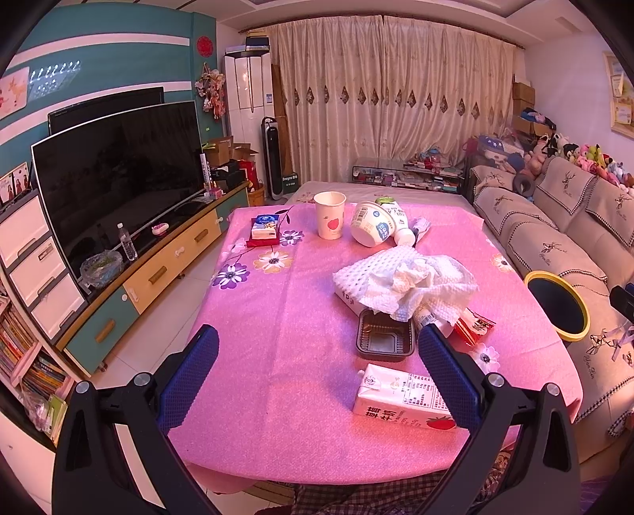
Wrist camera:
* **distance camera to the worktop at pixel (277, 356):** 29 centimetres
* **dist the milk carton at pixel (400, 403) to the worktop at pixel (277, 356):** 16 centimetres
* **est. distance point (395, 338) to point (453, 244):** 31 centimetres
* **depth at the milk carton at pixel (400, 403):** 18 centimetres
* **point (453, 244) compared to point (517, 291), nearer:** Point (517, 291)
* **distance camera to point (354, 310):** 34 centimetres
